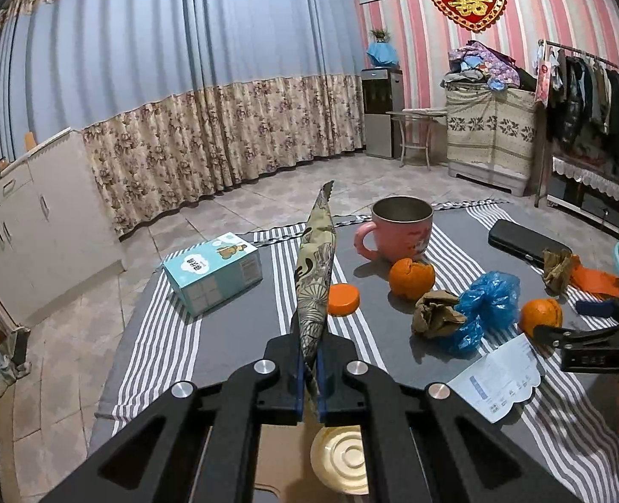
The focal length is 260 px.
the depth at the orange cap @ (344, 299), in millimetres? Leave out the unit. 267
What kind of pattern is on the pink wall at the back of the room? Stripes
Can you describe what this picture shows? A black gripper reaches over a cloth-covered table holding a mug, a box, orange fruit and crumpled bags, in a room with long curtains and a rack of clothes.
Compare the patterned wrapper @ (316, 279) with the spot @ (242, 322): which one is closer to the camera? patterned wrapper
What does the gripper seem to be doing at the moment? It seems to be holding up a thin, patterned item above a table cluttered with various things.
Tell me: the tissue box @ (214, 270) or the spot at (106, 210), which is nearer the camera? tissue box @ (214, 270)
